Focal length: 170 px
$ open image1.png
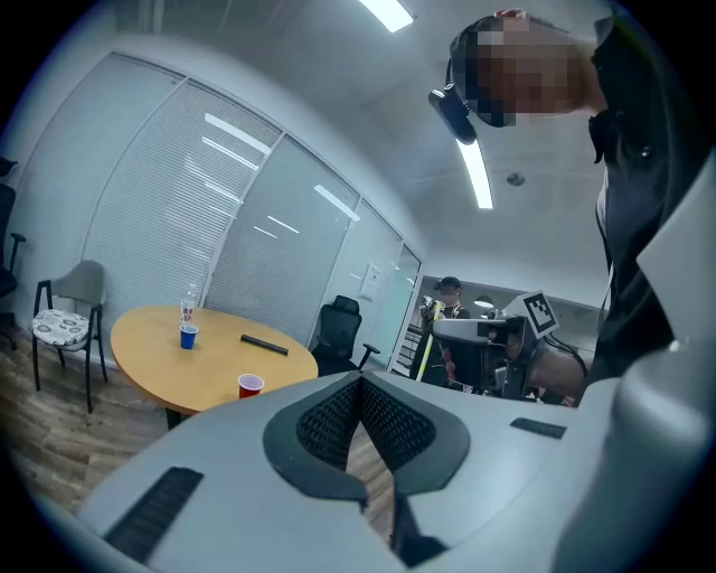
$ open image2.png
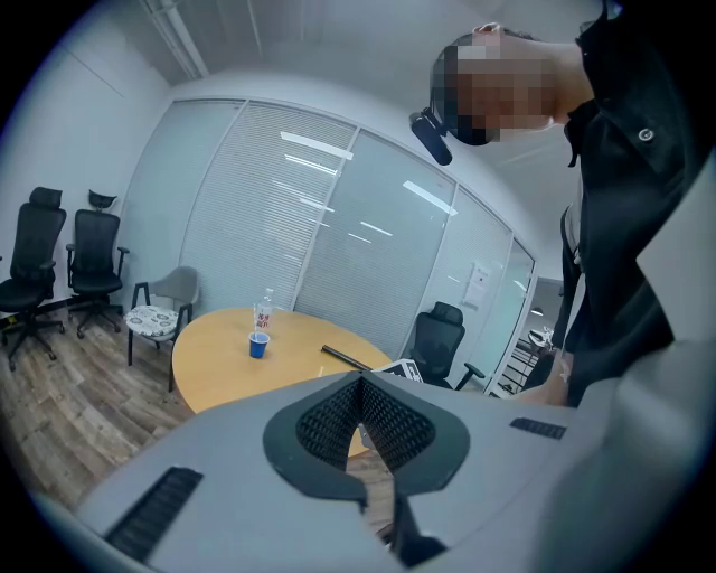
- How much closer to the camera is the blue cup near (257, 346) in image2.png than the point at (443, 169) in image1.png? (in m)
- 1.55 metres
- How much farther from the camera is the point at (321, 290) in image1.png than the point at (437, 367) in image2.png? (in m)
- 0.34 metres
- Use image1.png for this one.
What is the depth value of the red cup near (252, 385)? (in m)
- approximately 0.41 metres
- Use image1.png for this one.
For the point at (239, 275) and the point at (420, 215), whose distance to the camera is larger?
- the point at (420, 215)
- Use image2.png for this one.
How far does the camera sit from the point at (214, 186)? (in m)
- approximately 1.01 metres
